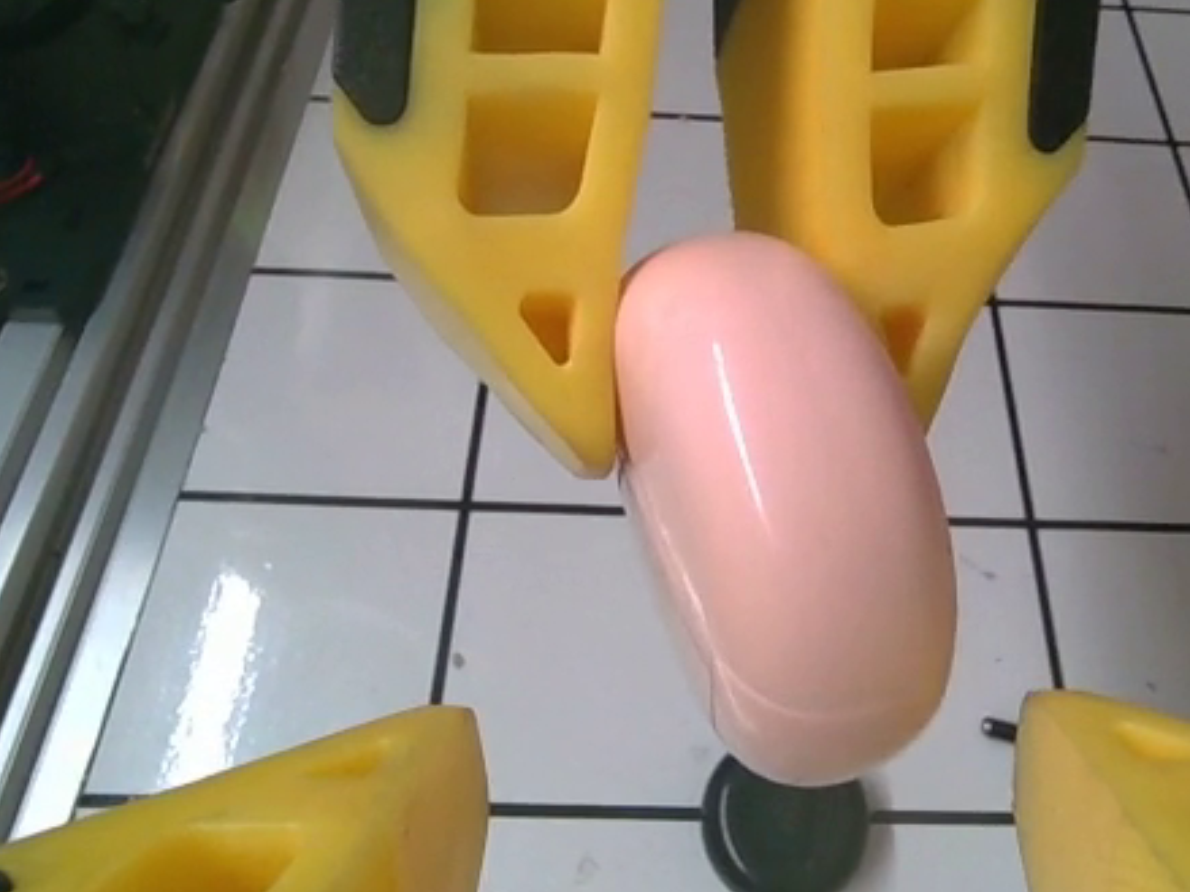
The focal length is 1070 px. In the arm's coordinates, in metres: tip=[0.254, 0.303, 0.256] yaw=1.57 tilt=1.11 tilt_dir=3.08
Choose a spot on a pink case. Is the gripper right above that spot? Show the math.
Pink case: at (787, 513)
Going straight down, the gripper lands at: (746, 756)
Gap right in the image ≈ 0.000 m
Gap up in the image ≈ 0.008 m
Image right, in the arm's axes = (cos(yaw), sin(yaw)) = (cos(1.57), sin(1.57)) = (0.001, 1.000)
Image up, in the arm's axes = (-sin(yaw), cos(yaw)) = (-1.000, 0.001)
Move = gap right * image right + gap up * image up = 0.000 * (0.001, 1.000) + 0.008 * (-1.000, 0.001) = (-0.008, 0.000) m
Goal = tip + move = (0.254, 0.303) + (-0.008, 0.000) = (0.246, 0.303) m
Distance to move = sqrt((-0.008)^2 + 0.000^2) = 0.008 m
Lined up (within 0.02 m)? 0.008 < 0.02, so yes
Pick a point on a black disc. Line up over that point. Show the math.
Black disc: at (787, 839)
Going straight down, the gripper lands at: (746, 756)
Gap right in the image ≈ 0.040 m
Gap up in the image ≈ 0.043 m (measured in the arm's xy plane; from this camera angle, the point appears below the landing spot)
Image right, in the arm's axes = (cos(yaw), sin(yaw)) = (cos(1.57), sin(1.57)) = (0.001, 1.000)
Image up, in the arm's axes = (-sin(yaw), cos(yaw)) = (-1.000, 0.001)
Move = gap right * image right + gap up * image up = 0.040 * (0.001, 1.000) + 0.043 * (-1.000, 0.001) = (-0.043, 0.040) m
Goal = tip + move = (0.254, 0.303) + (-0.043, 0.040) = (0.211, 0.343) m
Distance to move = sqrt((-0.043)^2 + 0.040^2) = 0.059 m
Lined up before moving (within 0.02 m)? 0.059 >= 0.02, so no
